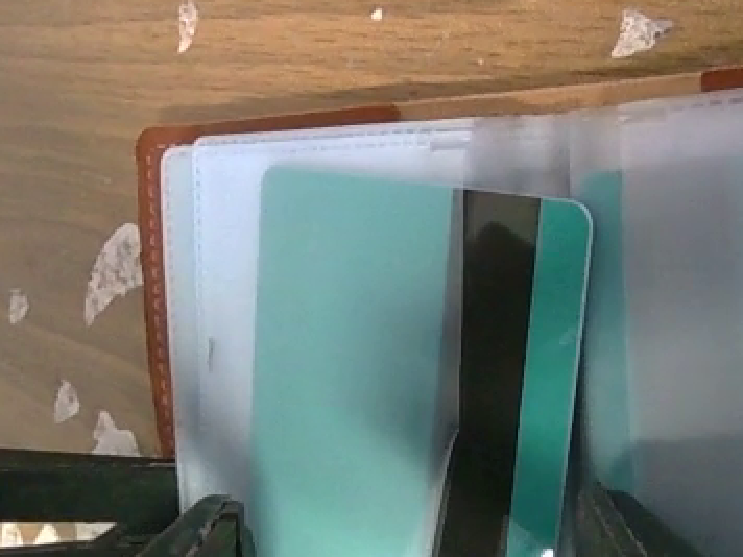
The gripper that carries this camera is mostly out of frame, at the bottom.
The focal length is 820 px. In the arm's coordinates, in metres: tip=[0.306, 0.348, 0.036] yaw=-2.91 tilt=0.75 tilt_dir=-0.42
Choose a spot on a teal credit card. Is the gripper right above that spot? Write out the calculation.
Teal credit card: pixel (420, 309)
Going straight down, the gripper lands at: (471, 511)
Offset right in the image ≈ -0.007 m
Offset up in the image ≈ 0.025 m
Image right, in the arm's axes = (cos(yaw), sin(yaw)) = (cos(-2.91), sin(-2.91)) = (-0.973, -0.230)
Image up, in the arm's axes = (-sin(yaw), cos(yaw)) = (0.230, -0.973)
Move = offset right * image right + offset up * image up = -0.007 * (-0.973, -0.230) + 0.025 * (0.230, -0.973) = (0.013, -0.023) m
Goal = tip + move = (0.306, 0.348) + (0.013, -0.023) = (0.319, 0.325) m
Length of the move = sqrt(0.013^2 + (-0.023)^2) = 0.026 m
Lined up (within 0.02 m)? 0.026 >= 0.02, so no
